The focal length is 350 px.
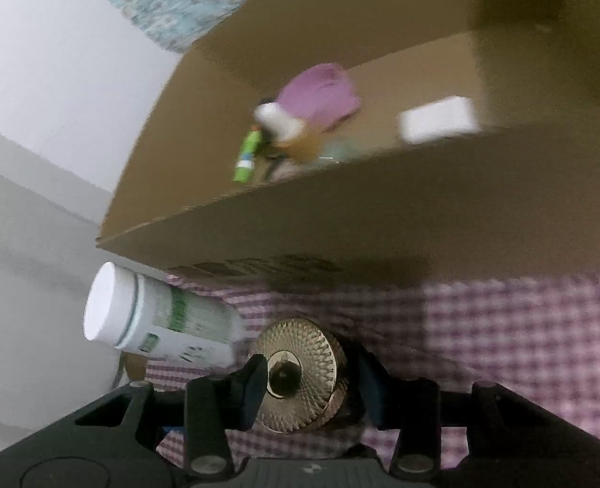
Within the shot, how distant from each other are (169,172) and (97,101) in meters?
0.70

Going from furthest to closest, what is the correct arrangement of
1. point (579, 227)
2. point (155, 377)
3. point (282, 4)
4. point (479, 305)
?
point (155, 377)
point (282, 4)
point (479, 305)
point (579, 227)

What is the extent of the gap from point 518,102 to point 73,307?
118.2 centimetres

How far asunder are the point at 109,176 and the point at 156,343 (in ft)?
2.34

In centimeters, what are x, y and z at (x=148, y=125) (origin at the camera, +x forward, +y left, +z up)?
(24.9, 11.8, 9.4)

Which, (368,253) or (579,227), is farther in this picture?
(368,253)

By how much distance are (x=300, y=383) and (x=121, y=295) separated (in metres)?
0.11

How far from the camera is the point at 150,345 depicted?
0.19 metres

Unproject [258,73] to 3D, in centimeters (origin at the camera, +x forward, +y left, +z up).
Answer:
(31.1, 4.0, 16.4)

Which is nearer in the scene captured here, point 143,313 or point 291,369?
point 291,369

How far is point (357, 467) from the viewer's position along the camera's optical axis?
0.170ft

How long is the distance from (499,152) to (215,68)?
11.92 inches

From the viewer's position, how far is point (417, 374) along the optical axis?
15.0 centimetres

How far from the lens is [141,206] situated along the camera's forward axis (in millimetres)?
241

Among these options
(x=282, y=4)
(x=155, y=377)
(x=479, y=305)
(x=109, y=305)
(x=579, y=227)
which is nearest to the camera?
(x=579, y=227)

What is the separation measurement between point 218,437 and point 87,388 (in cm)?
119.5

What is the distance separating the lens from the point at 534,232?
0.09 metres

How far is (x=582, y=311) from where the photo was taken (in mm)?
111

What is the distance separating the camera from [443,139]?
0.217ft

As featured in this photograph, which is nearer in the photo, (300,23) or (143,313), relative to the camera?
(143,313)

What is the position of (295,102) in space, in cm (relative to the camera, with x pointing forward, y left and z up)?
(28.5, 0.5, 12.1)

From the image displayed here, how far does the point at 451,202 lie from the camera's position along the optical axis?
0.09 meters

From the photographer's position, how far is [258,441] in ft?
0.62
